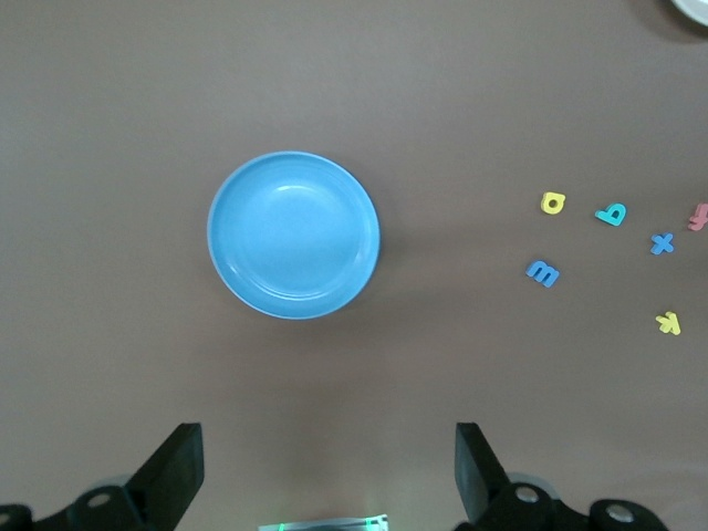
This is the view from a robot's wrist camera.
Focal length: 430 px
more remote of the blue plate at <294, 235> and point <659, 487> - Point <659, 487>.
point <610, 230> depth estimate - 52.6 cm.
point <148, 181> → the blue plate at <294, 235> length - 18.0 cm.
point <324, 103> camera depth - 48.0 cm.
